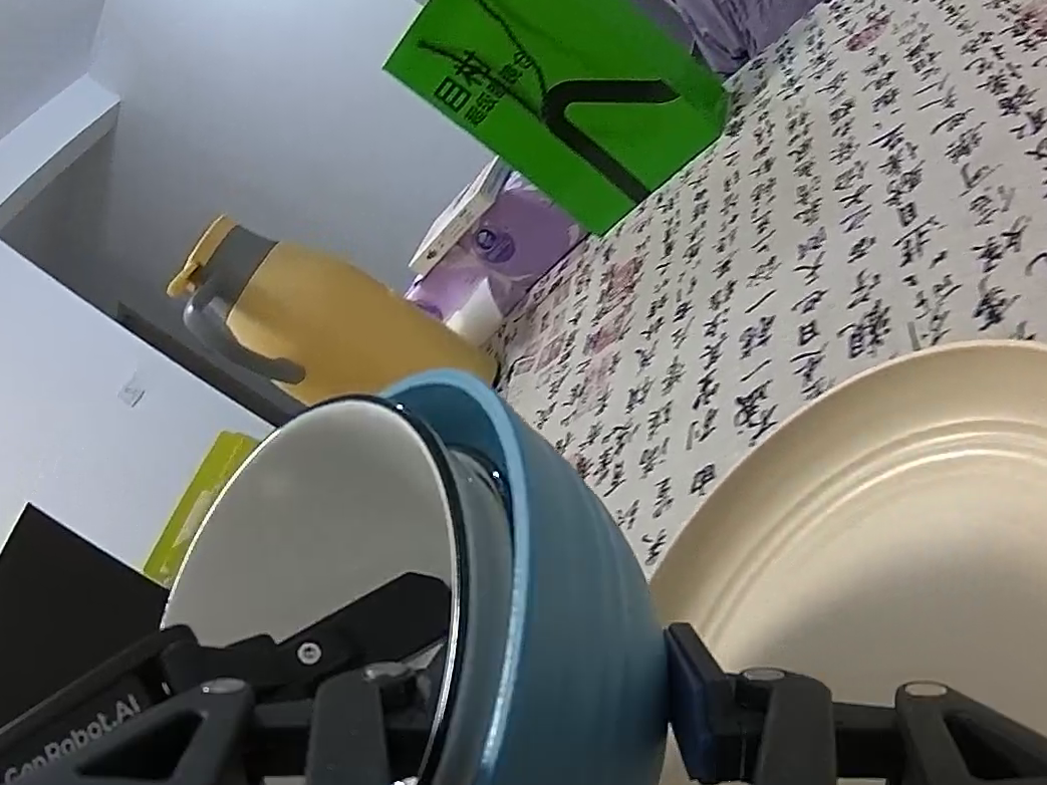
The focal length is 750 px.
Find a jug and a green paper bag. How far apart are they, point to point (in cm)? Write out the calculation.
Jug: at (288, 312), depth ≈ 64.8 cm
Green paper bag: at (522, 49), depth ≈ 59.6 cm
Gap in the image plane ≈ 31.8 cm
Depth gap = 64.8 - 59.6 = 5.2 cm
Distance = √(gap in the image plane² + depth gap²) = √(31.8² + 5.2²) = 32.2 cm
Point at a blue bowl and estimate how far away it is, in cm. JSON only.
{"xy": [572, 711], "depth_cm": 9.8}
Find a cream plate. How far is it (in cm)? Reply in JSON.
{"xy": [997, 520], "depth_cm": 19.5}
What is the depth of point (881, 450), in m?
0.232
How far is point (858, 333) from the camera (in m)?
0.319
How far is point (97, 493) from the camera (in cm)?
245.2
